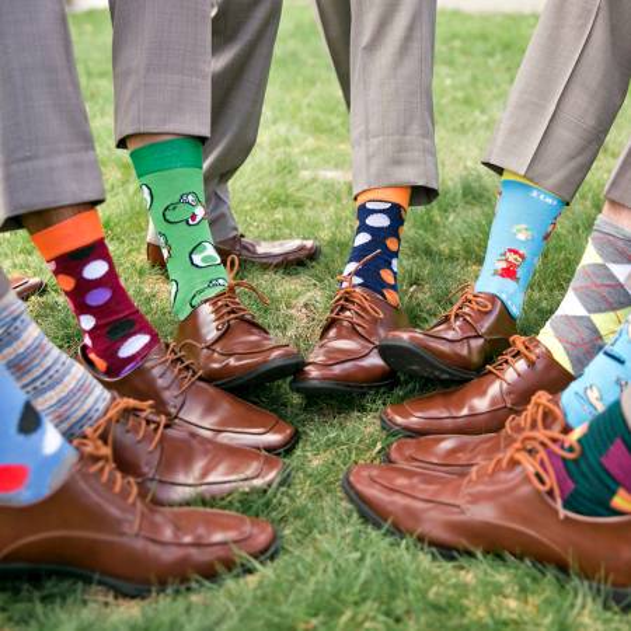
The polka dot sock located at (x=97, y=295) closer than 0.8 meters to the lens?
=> No
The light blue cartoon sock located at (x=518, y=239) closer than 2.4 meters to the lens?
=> Yes
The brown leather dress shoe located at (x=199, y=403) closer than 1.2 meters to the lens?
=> No
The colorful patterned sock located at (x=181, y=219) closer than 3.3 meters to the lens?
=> Yes
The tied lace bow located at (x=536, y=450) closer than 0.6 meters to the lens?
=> No
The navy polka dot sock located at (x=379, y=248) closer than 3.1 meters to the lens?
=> Yes
